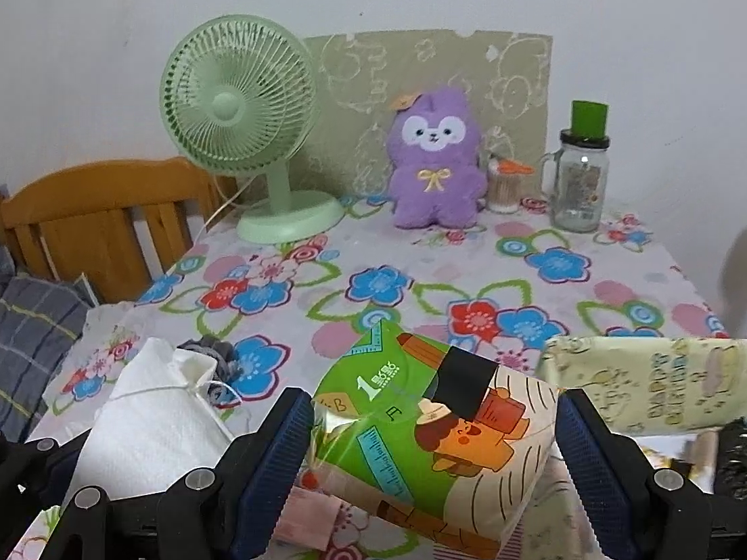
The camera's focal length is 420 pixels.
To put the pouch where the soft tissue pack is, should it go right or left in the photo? right
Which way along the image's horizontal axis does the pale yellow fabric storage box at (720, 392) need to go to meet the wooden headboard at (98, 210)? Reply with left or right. left
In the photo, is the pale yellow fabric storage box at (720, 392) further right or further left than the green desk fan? right
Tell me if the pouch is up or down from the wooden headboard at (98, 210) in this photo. down
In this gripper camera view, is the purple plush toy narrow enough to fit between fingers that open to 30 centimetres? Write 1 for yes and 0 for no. 1
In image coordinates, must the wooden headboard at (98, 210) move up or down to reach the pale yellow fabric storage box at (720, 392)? down
